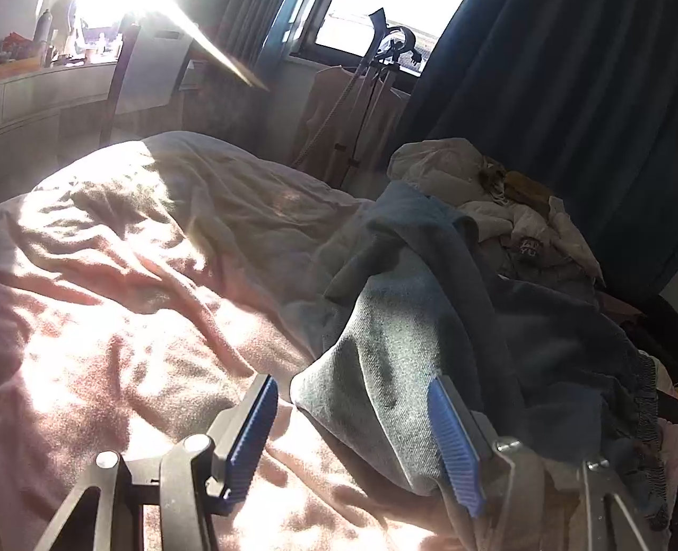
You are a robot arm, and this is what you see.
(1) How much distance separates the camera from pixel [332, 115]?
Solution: 1.231 meters
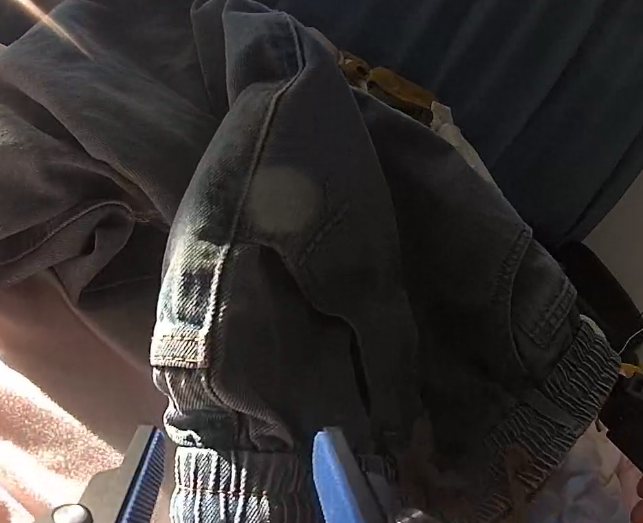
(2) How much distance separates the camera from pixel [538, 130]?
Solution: 1.415 meters
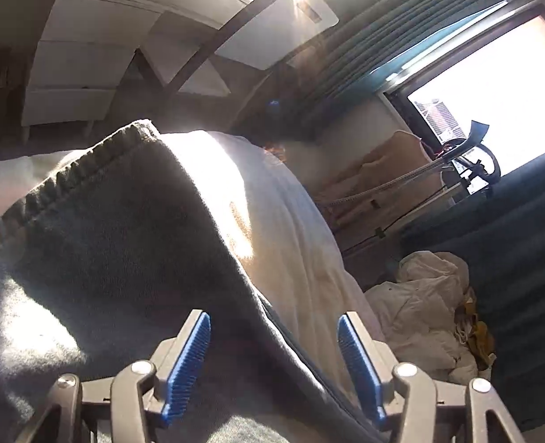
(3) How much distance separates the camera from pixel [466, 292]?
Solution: 0.966 meters
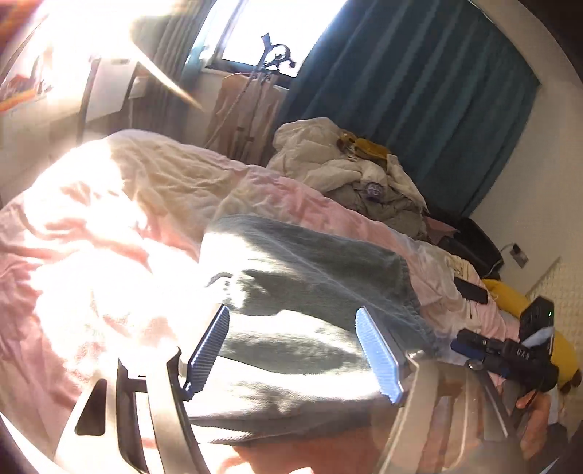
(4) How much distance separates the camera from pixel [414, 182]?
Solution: 1.387 meters
